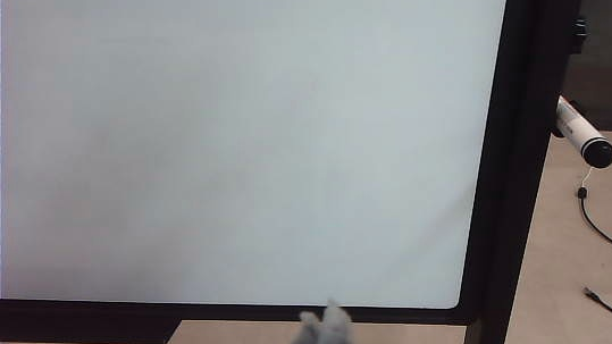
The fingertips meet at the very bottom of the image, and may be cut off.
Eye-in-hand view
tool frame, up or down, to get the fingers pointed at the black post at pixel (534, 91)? down
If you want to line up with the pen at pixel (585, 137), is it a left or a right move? right
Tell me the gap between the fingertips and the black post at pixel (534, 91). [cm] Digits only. 23.6
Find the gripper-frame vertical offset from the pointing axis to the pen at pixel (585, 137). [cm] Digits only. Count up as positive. -6.4
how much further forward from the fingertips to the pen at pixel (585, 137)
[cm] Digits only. 17.5
